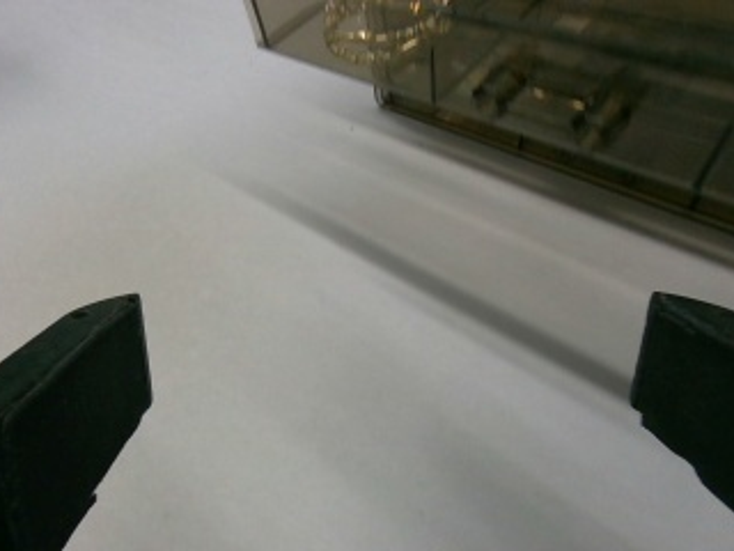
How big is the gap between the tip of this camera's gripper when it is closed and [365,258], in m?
0.092

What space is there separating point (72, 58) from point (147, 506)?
0.332 metres

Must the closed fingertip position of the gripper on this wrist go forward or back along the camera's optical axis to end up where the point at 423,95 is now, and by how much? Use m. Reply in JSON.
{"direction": "forward", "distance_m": 0.036}

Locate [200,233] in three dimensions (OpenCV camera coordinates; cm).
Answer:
(-7.6, -1.9, 22.2)

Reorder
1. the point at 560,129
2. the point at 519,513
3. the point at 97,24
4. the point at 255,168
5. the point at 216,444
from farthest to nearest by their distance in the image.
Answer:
the point at 97,24, the point at 255,168, the point at 216,444, the point at 519,513, the point at 560,129

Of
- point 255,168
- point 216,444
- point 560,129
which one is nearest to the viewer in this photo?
point 560,129

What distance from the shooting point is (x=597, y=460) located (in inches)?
5.81

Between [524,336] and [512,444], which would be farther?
[524,336]

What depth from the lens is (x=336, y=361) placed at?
17.5 cm

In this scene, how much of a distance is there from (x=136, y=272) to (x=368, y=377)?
11.4cm

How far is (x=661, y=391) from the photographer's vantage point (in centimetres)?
8.5

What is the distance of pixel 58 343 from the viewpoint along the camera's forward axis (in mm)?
70

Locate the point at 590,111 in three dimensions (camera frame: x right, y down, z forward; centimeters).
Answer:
(4.9, -3.6, 11.2)

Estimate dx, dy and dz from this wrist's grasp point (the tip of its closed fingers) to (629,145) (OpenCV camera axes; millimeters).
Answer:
(56, -38, 2)

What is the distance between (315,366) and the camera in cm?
17.5

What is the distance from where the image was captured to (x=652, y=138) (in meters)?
0.112

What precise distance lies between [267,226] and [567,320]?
0.128 metres

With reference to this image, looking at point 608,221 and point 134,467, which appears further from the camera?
point 608,221

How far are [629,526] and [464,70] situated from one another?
0.425 ft

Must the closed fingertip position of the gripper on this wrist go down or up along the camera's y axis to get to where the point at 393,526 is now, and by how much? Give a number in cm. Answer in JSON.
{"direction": "down", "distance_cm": 6.3}

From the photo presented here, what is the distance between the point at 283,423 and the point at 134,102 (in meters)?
0.237

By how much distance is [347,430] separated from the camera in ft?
0.524

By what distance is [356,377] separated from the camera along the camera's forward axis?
0.171 meters

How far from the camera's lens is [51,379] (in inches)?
2.49

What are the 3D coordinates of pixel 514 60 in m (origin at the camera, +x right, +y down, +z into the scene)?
(0.035, -0.051, 0.120)

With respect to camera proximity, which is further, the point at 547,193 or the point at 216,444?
the point at 547,193

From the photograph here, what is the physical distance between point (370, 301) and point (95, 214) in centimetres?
14.9
